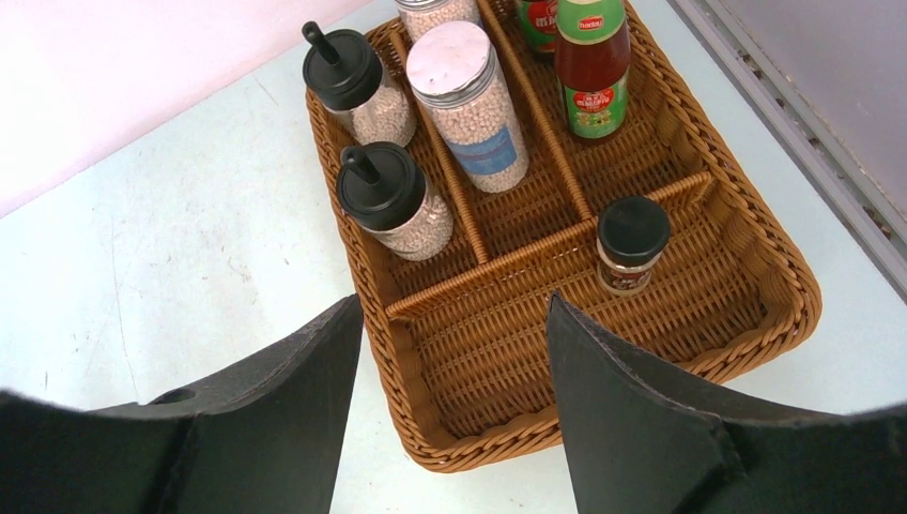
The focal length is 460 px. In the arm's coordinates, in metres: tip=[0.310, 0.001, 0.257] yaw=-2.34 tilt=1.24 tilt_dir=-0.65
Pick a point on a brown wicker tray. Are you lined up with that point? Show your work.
Brown wicker tray: pixel (725, 310)
Going straight down, the gripper lands at: (546, 370)
Error right in the image ≈ 0.134 m
Error up in the image ≈ 0.041 m
Image right, in the arm's axes = (cos(yaw), sin(yaw)) = (cos(-2.34), sin(-2.34)) = (-0.696, -0.718)
Image up, in the arm's axes = (-sin(yaw), cos(yaw)) = (0.718, -0.696)
Move = error right · image right + error up · image up = 0.134 · (-0.696, -0.718) + 0.041 · (0.718, -0.696) = (-0.064, -0.125) m
Goal = tip + move = (0.310, 0.001) + (-0.064, -0.125) = (0.246, -0.124) m
Distance to move = √((-0.064)² + (-0.125)²) = 0.140 m
Lined up (within 0.02 m)? 0.140 ≥ 0.02, so no
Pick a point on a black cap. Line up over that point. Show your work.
Black cap: pixel (382, 177)
Going straight down, the gripper lands at: (546, 370)
Error right in the image ≈ -0.093 m
Error up in the image ≈ 0.127 m
Image right, in the arm's axes = (cos(yaw), sin(yaw)) = (cos(-2.34), sin(-2.34)) = (-0.696, -0.718)
Image up, in the arm's axes = (-sin(yaw), cos(yaw)) = (0.718, -0.696)
Move = error right · image right + error up · image up = -0.093 · (-0.696, -0.718) + 0.127 · (0.718, -0.696) = (0.156, -0.022) m
Goal = tip + move = (0.310, 0.001) + (0.156, -0.022) = (0.466, -0.021) m
Distance to move = √(0.156² + (-0.022)²) = 0.158 m
Already lined up (within 0.02 m)? 0.158 ≥ 0.02, so no
